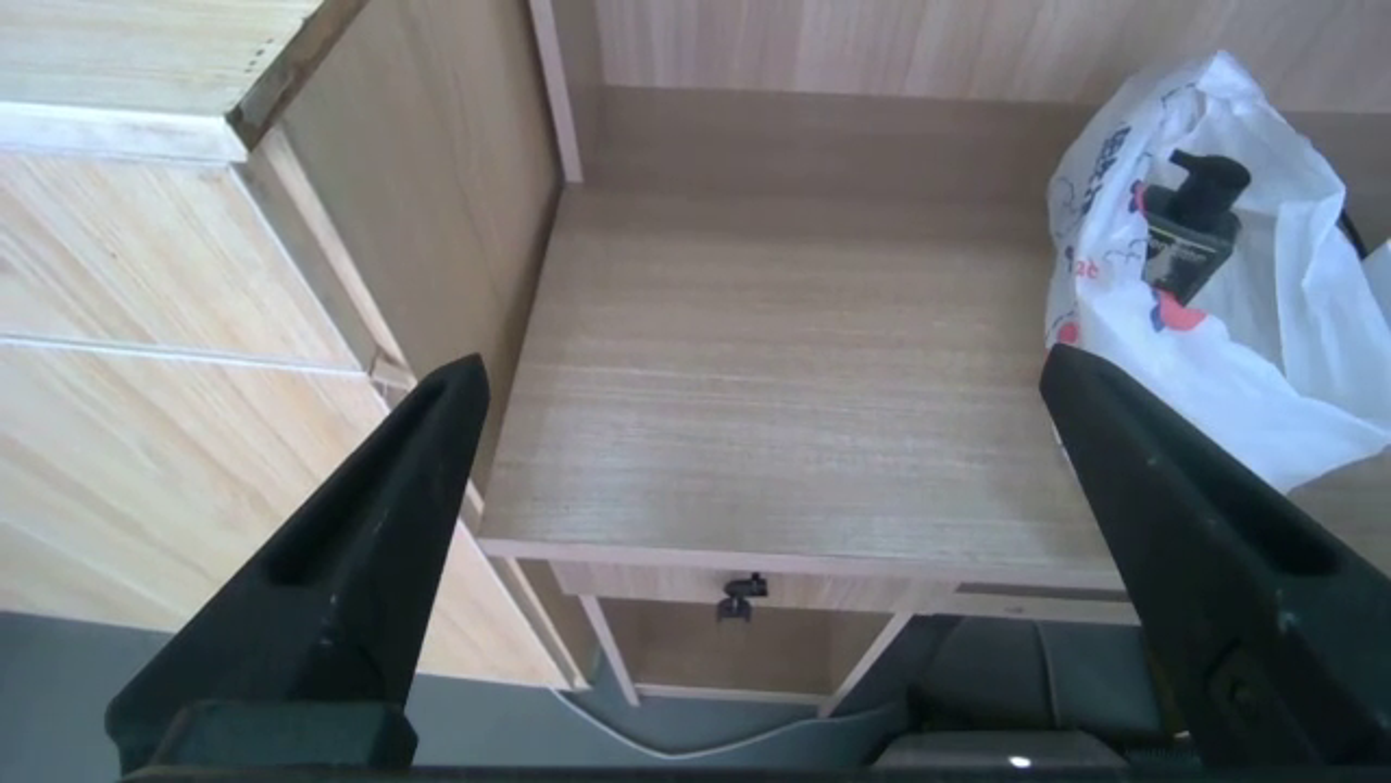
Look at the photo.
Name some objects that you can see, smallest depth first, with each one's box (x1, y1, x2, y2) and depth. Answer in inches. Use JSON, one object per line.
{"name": "light wood cabinet", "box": [0, 0, 582, 687], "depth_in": 11.7}
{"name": "black pump bottle", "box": [1143, 150, 1252, 304], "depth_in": 18.0}
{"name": "white plastic bag", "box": [1045, 52, 1391, 492], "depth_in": 18.7}
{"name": "light wood cabinet", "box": [480, 0, 1391, 711], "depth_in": 19.5}

